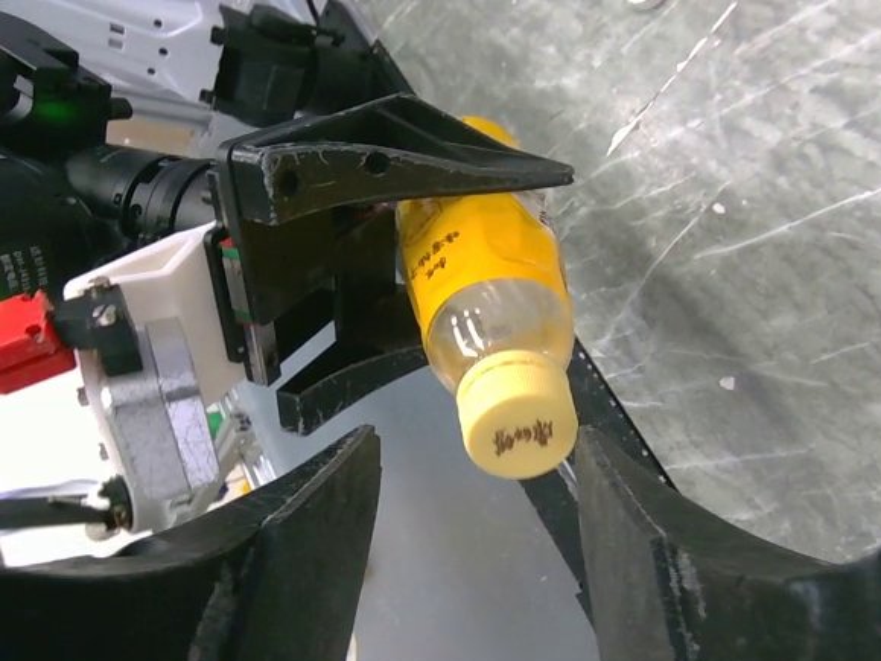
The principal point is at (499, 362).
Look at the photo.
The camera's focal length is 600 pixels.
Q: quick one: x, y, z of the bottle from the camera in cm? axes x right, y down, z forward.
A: [-0.5, -3.3, 18.7]
